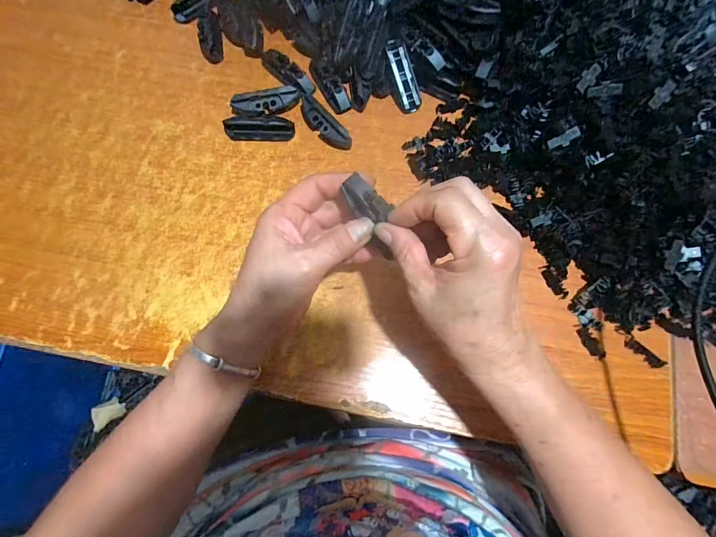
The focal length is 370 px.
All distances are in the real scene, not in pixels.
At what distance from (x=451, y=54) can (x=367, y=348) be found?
12.68 inches

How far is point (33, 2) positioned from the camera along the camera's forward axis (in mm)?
454

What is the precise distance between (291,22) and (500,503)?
0.566m

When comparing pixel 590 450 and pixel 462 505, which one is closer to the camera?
pixel 590 450

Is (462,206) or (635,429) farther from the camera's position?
(635,429)

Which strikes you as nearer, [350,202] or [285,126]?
[350,202]

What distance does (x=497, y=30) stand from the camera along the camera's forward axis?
14.70 inches

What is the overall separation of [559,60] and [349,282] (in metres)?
0.283

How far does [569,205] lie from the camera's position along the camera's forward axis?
0.354 metres

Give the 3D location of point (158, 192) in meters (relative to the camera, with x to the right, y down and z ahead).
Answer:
(-0.206, -0.078, 0.383)

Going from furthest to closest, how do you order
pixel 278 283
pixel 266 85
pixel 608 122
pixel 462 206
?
pixel 266 85 → pixel 608 122 → pixel 278 283 → pixel 462 206

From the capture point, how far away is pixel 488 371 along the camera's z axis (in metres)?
0.226

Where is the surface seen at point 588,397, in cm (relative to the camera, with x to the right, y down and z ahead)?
(21.0, 11.8, 33.8)

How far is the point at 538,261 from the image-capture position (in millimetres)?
372

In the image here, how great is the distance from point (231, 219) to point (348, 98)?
183 mm

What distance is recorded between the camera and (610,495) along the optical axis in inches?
8.84

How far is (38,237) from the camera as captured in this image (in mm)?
370

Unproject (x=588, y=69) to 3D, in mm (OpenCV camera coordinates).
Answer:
(204, -177, 329)

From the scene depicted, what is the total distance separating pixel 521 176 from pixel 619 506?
279mm

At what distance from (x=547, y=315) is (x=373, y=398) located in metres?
0.183

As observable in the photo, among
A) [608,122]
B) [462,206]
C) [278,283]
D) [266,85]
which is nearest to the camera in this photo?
[462,206]

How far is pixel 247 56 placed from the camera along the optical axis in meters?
0.428

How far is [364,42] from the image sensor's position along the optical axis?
38.9cm
